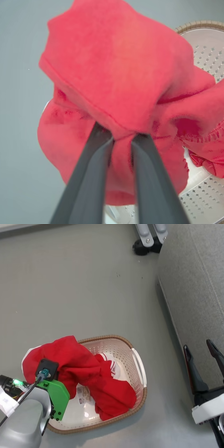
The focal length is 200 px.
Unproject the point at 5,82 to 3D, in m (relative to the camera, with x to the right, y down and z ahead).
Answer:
(-0.279, -0.077, 0.506)

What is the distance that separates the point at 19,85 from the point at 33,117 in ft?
0.328

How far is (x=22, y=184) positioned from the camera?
1.443 feet

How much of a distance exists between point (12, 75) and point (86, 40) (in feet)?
1.626

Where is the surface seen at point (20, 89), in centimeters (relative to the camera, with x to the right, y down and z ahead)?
(-23.3, -5.8, 49.4)

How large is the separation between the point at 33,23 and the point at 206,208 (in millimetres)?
588

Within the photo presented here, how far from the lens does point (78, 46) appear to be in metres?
0.085

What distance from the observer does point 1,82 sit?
1.670 ft

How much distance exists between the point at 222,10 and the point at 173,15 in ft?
0.384

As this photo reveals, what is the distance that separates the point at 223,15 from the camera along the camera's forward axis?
0.440 meters

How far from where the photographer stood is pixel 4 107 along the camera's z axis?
491 millimetres

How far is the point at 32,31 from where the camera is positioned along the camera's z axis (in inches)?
20.89

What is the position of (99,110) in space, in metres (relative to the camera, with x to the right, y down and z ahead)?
(-0.005, -0.001, 0.081)

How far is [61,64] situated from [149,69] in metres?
0.039

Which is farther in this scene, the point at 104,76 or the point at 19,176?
the point at 19,176

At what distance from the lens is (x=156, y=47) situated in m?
0.089

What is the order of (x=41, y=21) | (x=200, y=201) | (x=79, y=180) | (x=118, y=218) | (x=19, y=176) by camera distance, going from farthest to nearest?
(x=41, y=21)
(x=19, y=176)
(x=200, y=201)
(x=118, y=218)
(x=79, y=180)

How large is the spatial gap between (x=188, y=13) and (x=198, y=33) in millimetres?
213

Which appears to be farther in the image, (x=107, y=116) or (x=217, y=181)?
(x=217, y=181)

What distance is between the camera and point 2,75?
1.685ft

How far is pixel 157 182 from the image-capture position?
64mm

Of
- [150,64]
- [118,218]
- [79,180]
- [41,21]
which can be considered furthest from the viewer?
[41,21]

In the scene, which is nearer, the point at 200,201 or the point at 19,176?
the point at 200,201
